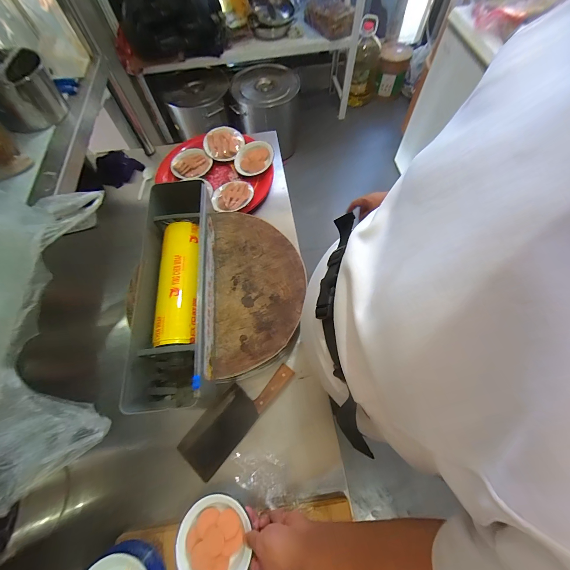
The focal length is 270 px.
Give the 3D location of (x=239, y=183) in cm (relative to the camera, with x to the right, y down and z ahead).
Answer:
(-14.4, -32.3, 84.3)

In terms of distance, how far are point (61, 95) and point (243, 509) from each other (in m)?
0.909

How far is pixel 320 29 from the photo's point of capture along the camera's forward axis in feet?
6.046

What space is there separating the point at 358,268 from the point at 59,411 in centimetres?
43.4

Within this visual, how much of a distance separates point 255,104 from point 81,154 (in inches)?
47.76

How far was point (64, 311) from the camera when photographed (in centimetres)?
78.9

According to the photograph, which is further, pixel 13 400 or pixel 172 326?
pixel 172 326

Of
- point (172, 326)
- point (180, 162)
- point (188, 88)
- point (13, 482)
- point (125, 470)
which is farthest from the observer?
point (188, 88)

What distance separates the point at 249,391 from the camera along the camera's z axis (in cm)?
61.5

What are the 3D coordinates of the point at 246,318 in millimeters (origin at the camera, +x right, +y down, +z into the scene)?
(-85, 74, 593)

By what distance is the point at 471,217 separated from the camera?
0.188 m

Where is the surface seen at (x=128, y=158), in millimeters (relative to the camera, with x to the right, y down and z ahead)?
(-526, -424, 893)

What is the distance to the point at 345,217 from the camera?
0.388 meters

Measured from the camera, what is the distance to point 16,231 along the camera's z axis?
1.265 ft

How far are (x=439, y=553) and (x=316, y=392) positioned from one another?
370mm

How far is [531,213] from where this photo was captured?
6.00 inches

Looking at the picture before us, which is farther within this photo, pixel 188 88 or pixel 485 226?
pixel 188 88

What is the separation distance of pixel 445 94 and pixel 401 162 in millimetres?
432

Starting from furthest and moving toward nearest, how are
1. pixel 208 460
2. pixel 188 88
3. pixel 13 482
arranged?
pixel 188 88 > pixel 208 460 > pixel 13 482

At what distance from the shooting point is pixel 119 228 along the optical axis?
2.778 ft

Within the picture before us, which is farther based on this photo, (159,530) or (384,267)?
(159,530)

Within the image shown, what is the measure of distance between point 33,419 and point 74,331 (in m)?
0.569

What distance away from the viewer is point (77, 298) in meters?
0.808
